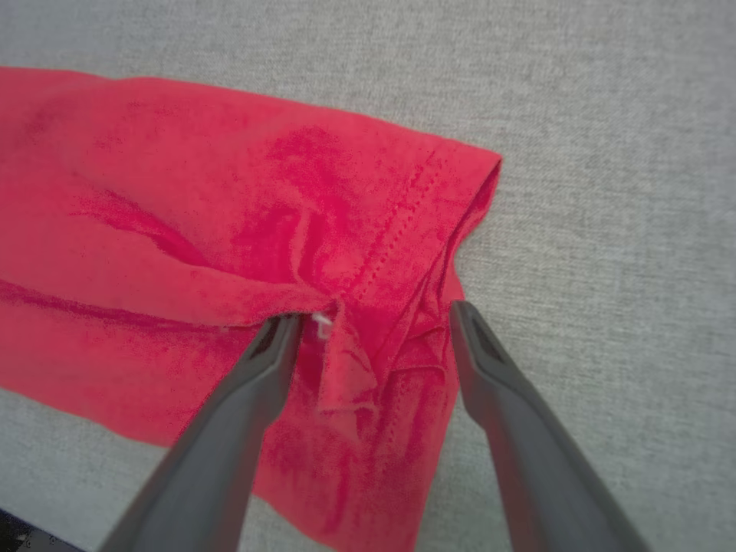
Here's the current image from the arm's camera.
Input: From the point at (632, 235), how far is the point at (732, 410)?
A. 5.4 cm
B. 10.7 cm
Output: A
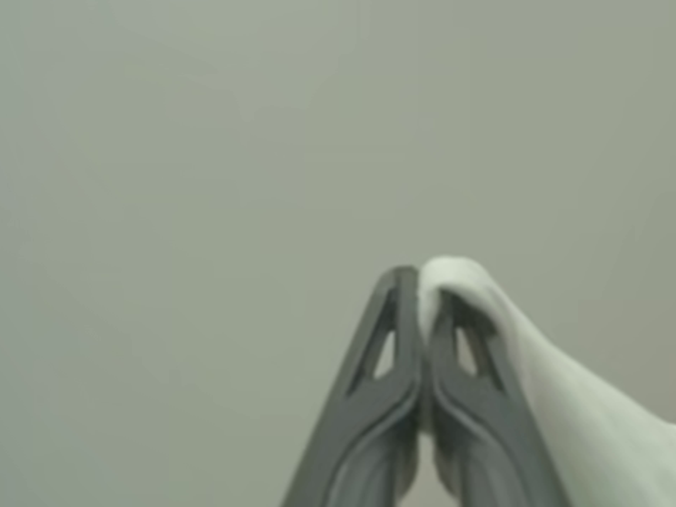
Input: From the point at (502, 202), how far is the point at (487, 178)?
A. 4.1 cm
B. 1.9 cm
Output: B
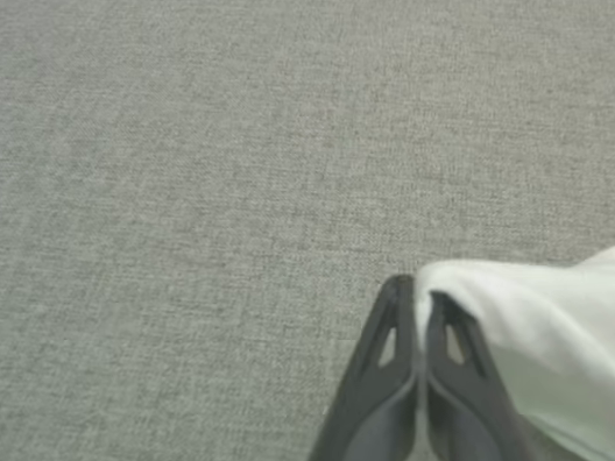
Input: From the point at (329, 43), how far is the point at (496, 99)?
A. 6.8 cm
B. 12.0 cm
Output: A
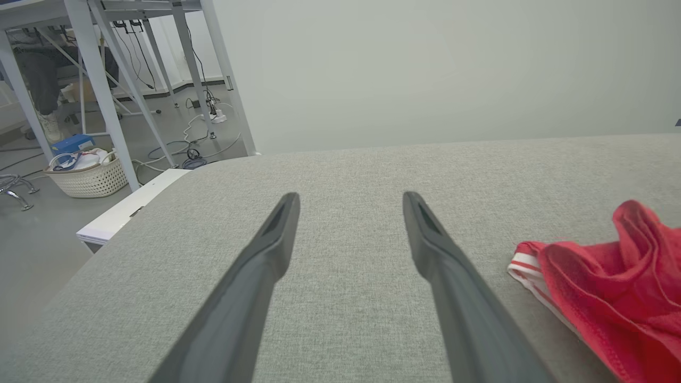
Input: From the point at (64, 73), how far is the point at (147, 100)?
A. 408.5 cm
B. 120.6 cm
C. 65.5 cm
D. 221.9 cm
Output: C
